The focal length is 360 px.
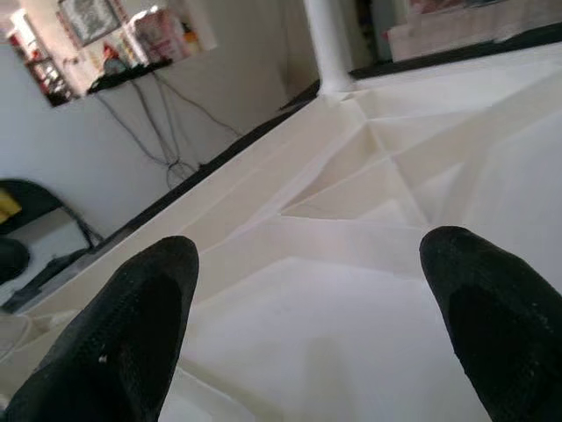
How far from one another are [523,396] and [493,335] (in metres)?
0.011

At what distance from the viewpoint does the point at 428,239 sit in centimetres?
9.8

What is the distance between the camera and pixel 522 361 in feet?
0.208

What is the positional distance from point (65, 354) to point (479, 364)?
0.080m

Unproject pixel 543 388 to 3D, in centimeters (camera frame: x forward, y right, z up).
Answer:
(6.1, 4.5, -3.1)

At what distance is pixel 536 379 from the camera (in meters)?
0.061

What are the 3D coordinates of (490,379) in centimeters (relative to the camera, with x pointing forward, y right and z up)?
(7.3, 4.3, -3.6)

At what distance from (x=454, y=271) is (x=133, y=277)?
72 mm

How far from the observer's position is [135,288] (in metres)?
0.069

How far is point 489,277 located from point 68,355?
79 millimetres

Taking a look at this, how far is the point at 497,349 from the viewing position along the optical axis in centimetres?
7.0

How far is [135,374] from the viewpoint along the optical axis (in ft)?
0.214

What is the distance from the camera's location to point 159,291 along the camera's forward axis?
0.251 feet

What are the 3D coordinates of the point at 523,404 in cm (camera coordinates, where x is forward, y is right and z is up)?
(6.4, 4.3, -3.6)

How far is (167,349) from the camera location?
77 mm

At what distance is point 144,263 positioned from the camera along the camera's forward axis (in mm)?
77

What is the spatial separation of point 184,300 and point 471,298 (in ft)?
0.219
